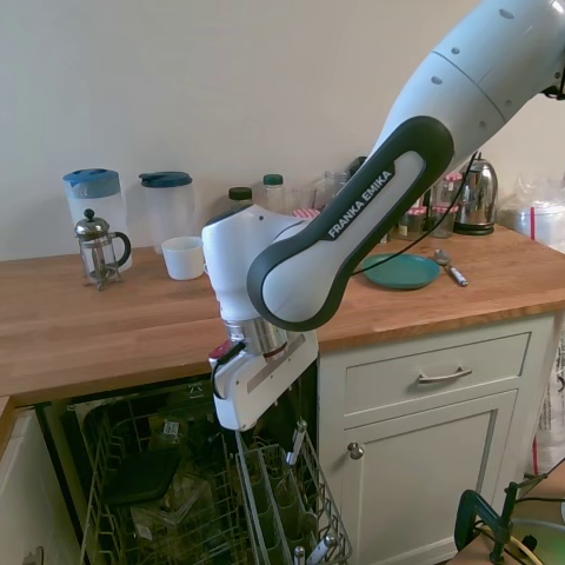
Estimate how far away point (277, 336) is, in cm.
60.0
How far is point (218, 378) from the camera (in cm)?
56.2
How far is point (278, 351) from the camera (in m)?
0.618
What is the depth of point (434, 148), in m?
0.441
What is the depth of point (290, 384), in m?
0.671
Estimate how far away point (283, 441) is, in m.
0.675
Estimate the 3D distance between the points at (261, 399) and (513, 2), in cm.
50.7
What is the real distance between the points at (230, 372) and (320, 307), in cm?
16.6
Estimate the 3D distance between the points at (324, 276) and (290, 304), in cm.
4.4
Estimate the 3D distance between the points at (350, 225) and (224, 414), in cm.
28.8
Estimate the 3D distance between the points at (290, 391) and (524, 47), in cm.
49.4
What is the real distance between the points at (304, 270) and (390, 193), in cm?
11.1
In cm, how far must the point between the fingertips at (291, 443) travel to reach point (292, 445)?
1.7
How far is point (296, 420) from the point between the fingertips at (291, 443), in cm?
3.7
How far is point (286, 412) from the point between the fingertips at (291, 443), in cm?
5.0
